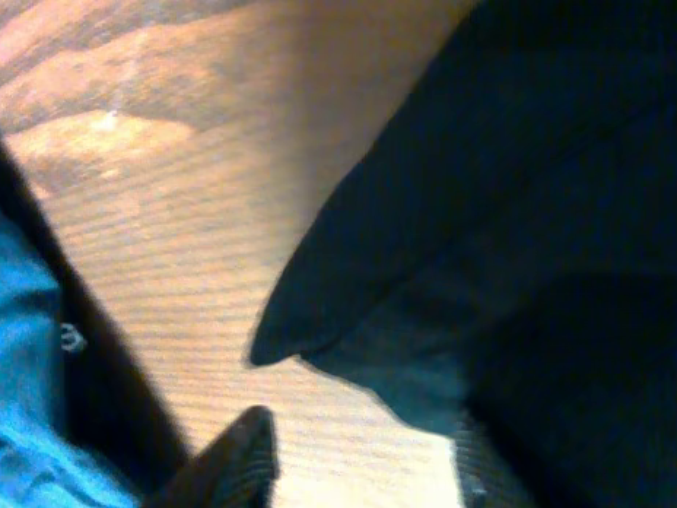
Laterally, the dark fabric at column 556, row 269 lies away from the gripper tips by 1in right.
